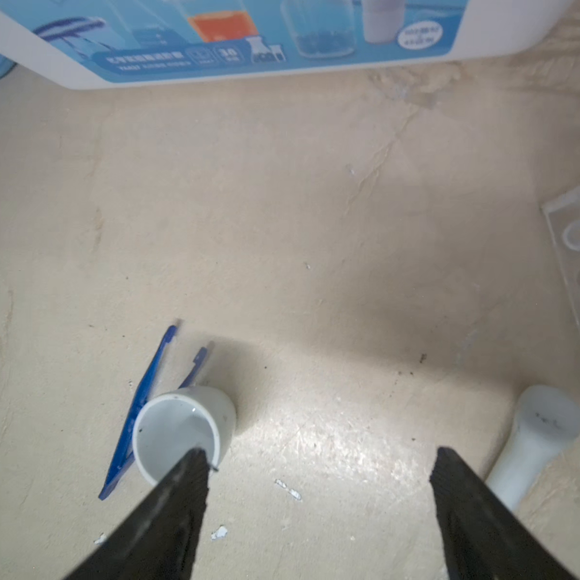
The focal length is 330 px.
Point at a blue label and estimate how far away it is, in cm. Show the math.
Pixel: (131, 41)
Edge pixels: (46, 41), (454, 41)
Size in pixels = 454 − 46 = 408 px
Actual size ≈ 18.3 cm
Distance from the camera = focal length × actual size ÷ size in pixels = 330 × 18.3 ÷ 408 = 14.8 cm
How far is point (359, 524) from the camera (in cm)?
17.5
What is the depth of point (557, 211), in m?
0.158
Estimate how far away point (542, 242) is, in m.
0.160
